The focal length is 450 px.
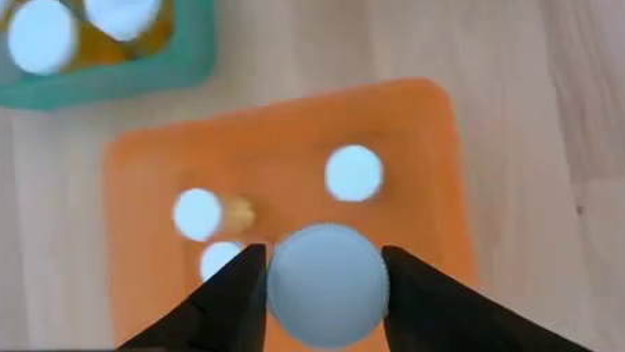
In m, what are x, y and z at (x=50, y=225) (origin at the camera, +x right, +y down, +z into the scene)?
(-0.197, 0.037, 0.321)

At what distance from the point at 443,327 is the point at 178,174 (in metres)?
0.255

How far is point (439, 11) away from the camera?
27.7cm

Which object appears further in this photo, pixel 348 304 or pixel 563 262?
pixel 563 262

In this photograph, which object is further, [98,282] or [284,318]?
[98,282]

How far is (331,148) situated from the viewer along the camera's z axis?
0.923 ft

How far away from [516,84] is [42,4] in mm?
279

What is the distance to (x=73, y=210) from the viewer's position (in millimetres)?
318

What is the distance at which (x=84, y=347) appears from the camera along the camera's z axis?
304 mm

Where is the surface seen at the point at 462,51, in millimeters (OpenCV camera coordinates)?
(88, -73, 272)

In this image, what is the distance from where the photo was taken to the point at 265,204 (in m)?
0.288

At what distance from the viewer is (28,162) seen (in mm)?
331

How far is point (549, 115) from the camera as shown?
0.258 meters

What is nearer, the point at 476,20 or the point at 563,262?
the point at 563,262

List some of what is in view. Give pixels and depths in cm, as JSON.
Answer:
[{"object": "orange bin", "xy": [418, 138], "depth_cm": 27.1}, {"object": "white-topped bottle", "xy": [329, 286], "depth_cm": 9.4}]

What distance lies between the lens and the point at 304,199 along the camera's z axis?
28.3 centimetres

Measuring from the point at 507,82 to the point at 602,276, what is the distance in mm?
118

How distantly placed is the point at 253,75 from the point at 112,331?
0.664ft
